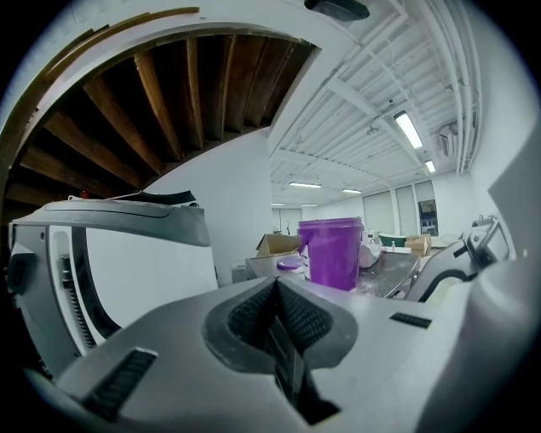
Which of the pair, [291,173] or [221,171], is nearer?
[221,171]

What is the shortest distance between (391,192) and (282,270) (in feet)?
19.455

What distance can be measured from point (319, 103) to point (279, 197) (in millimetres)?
3592

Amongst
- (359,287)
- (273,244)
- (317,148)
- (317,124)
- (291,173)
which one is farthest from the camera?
(291,173)

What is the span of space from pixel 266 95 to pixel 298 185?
2.938m

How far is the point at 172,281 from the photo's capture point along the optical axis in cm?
20.2

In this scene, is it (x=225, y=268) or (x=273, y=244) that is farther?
(x=225, y=268)

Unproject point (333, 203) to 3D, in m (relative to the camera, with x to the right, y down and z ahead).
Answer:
(2.782, -0.581, 5.314)

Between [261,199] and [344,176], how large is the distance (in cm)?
340.4

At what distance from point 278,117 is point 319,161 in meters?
1.866

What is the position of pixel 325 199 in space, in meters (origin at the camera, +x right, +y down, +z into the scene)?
(2.261, -0.725, 5.060)

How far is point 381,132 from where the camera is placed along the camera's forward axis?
167.8 centimetres

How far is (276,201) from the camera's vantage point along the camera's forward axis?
4.884 metres

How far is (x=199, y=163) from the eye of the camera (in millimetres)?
1364

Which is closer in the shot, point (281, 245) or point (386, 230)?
point (281, 245)

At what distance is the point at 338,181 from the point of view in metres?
4.152

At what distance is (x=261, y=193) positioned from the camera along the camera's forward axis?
1.769 m

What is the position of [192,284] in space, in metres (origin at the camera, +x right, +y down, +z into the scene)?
(-0.170, 0.147, 0.236)

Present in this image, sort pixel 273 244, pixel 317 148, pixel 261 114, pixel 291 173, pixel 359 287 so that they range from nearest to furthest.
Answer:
pixel 359 287, pixel 273 244, pixel 261 114, pixel 317 148, pixel 291 173

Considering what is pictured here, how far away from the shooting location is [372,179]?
145.02 inches

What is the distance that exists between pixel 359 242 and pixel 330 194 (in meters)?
5.129

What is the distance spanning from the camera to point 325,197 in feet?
16.251

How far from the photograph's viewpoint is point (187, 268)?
0.761ft
